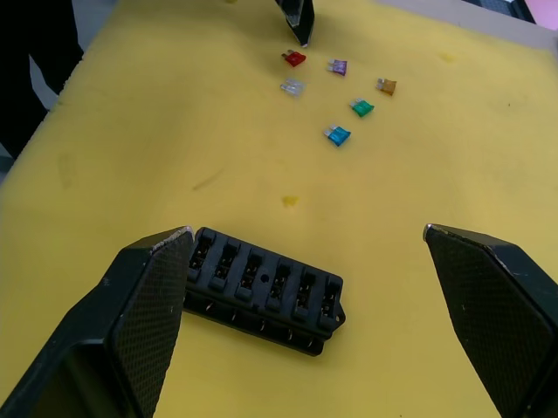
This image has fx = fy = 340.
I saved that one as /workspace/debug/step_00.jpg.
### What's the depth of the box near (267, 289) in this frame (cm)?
18.5 centimeters

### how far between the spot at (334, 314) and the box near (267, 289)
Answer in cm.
3.9 centimeters

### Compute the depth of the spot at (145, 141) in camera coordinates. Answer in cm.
24.2 centimeters

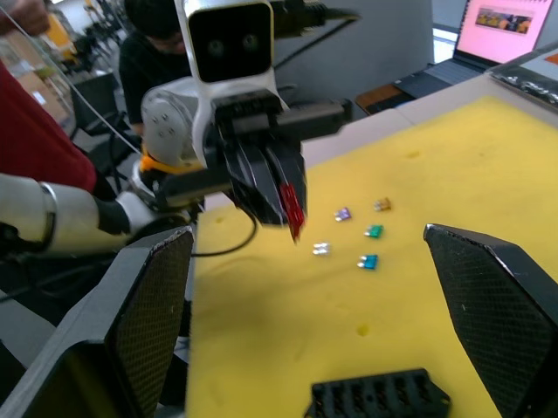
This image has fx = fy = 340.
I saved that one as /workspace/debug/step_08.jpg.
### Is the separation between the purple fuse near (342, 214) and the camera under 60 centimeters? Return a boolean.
true

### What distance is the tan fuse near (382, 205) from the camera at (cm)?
43.0 centimeters

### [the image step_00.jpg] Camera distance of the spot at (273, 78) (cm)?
30.2 centimeters

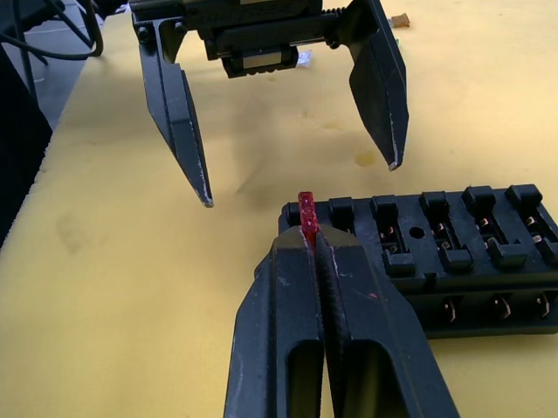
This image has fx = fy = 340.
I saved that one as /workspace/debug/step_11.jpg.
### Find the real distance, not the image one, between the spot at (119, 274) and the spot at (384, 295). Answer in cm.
11.9 centimeters

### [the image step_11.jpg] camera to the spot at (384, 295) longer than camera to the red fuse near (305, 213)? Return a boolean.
false

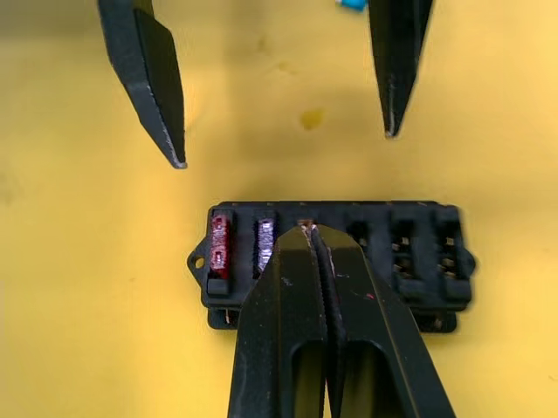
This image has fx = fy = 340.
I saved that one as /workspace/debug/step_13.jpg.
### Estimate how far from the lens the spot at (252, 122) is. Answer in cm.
16.0 centimeters

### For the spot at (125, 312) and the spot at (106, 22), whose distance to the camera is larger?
the spot at (125, 312)

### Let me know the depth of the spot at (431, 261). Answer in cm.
11.1 centimeters

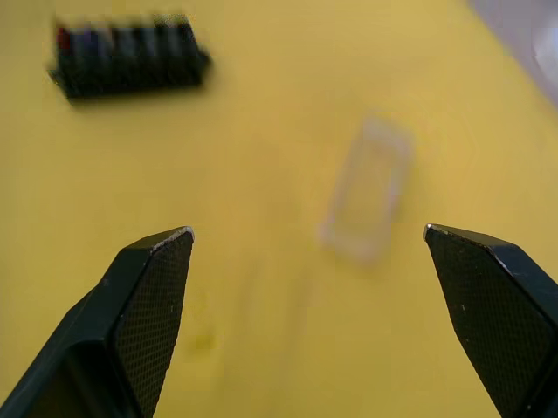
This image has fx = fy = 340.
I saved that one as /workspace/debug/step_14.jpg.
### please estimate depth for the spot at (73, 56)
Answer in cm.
20.8 centimeters

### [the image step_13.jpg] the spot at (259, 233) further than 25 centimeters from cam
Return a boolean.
false

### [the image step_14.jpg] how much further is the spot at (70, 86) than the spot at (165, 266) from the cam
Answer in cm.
13.3 centimeters

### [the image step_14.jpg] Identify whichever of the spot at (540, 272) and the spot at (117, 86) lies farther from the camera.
the spot at (117, 86)

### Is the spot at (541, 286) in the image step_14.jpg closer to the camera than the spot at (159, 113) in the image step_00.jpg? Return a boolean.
true

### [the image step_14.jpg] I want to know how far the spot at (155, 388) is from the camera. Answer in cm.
7.1 centimeters

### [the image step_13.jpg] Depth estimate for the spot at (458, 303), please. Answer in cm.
10.7 centimeters

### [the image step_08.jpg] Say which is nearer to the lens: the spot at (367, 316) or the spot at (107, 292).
the spot at (107, 292)

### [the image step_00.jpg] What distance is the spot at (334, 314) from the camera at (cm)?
18.5 centimeters

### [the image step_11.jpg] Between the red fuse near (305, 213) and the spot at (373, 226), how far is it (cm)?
2.4 centimeters

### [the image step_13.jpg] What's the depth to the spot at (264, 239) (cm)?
11.8 centimeters

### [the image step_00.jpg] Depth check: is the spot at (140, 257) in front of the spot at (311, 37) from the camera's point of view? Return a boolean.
true

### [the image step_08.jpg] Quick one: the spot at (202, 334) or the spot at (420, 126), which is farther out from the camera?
the spot at (420, 126)

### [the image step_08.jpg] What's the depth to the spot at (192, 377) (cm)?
34.4 centimeters

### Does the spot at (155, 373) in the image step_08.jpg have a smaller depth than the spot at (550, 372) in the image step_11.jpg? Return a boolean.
true

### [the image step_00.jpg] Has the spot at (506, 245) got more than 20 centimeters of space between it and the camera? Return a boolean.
false

